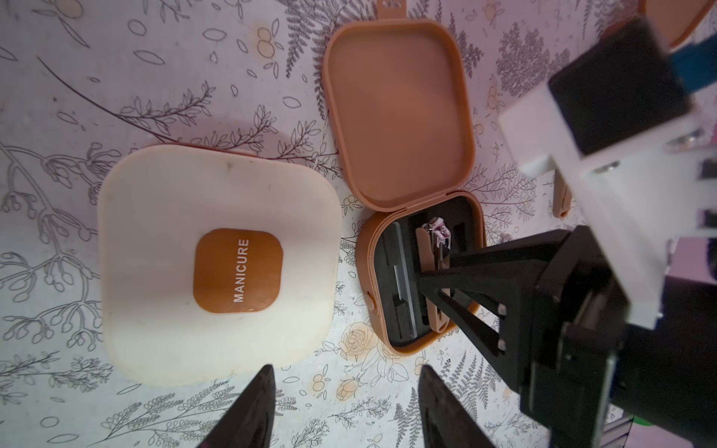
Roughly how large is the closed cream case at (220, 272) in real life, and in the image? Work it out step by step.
Physical span ≈ 10.3 cm
Edge pixels: (219, 150), (222, 377)
Apparent span = √((222 − 219)² + (377 − 150)²) = 227 px
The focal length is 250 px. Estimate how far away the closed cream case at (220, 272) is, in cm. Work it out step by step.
Depth = focal length × physical span ÷ apparent span = 250 × 10.3 ÷ 227 = 11.3 cm
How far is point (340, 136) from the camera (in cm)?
15.4
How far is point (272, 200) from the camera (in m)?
0.122
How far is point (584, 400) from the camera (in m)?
0.088
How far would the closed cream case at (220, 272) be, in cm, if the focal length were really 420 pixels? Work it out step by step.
Depth = focal length × physical span ÷ apparent span = 420 × 10.3 ÷ 227 = 19.1 cm
